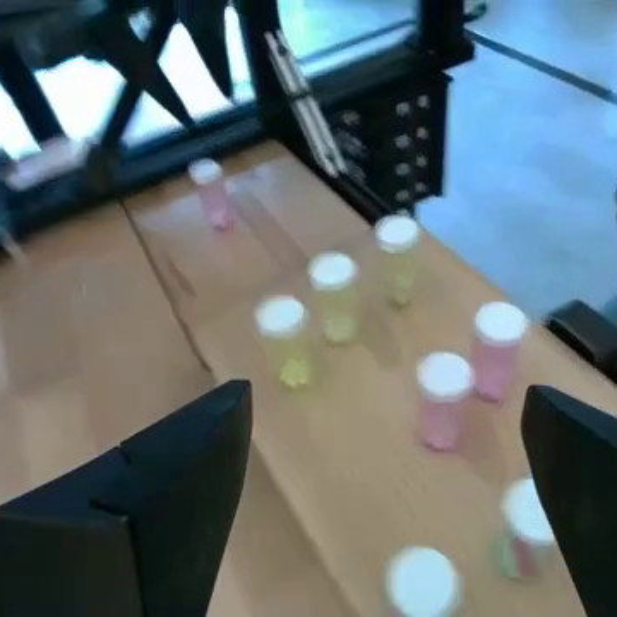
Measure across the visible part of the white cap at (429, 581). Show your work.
Real span ≈ 2.7 cm
Edges: (388, 581), (458, 581)
Span in pixels = 458 − 388 = 70 px
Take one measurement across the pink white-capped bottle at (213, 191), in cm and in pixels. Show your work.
Real span ≈ 6.9 cm
Edges: (200, 160), (228, 227)
Span in pixels = √((228 − 200)² + (227 − 160)²) = 73 px
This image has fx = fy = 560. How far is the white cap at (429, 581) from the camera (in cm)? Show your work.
Depth = focal length × real span / span in pixels = 560 × 2.7 / 70 = 21.6 cm
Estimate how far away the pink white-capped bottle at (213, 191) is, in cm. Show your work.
Depth = focal length × real span / span in pixels = 560 × 6.9 / 73 = 52.9 cm
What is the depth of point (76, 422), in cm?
40.8
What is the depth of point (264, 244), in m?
0.523
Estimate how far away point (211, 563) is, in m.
0.086
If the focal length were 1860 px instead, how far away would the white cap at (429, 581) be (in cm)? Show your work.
Depth = focal length × real span / span in pixels = 1860 × 2.7 / 70 = 71.7 cm
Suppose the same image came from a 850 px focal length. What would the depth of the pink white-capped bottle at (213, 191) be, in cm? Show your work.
Depth = focal length × real span / span in pixels = 850 × 6.9 / 73 = 80.3 cm
